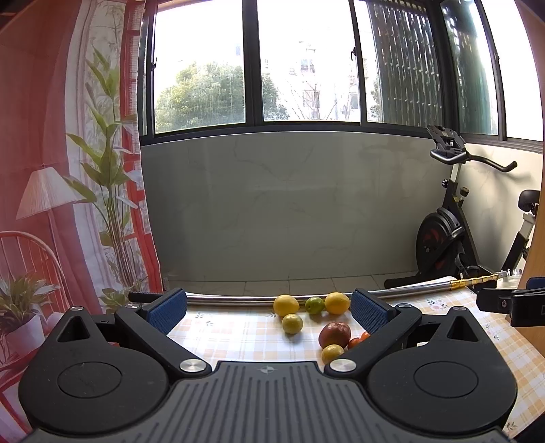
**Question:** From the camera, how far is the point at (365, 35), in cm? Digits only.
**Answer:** 137.0

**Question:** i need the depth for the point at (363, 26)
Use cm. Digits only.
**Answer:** 134.3

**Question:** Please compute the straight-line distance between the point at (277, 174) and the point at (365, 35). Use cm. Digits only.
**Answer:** 129.0

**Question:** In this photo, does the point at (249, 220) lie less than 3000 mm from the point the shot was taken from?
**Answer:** Yes.

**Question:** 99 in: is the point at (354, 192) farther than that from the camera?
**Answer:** No.

